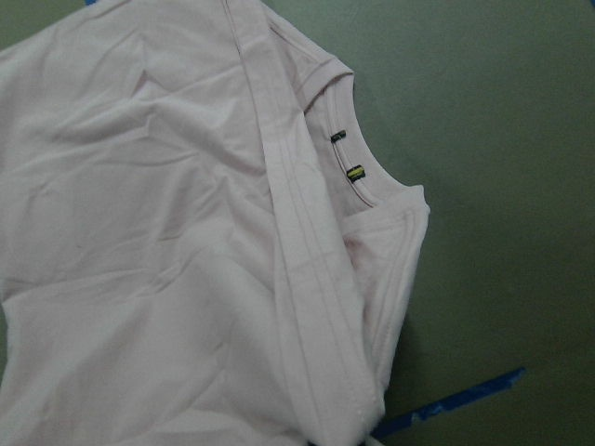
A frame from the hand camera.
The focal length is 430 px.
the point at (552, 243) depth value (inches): 13.1
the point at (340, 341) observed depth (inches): 9.4
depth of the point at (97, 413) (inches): 12.4
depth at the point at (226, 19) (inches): 14.8
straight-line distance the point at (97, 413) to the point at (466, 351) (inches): 11.0
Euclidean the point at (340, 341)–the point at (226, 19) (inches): 11.5
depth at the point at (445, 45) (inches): 14.1
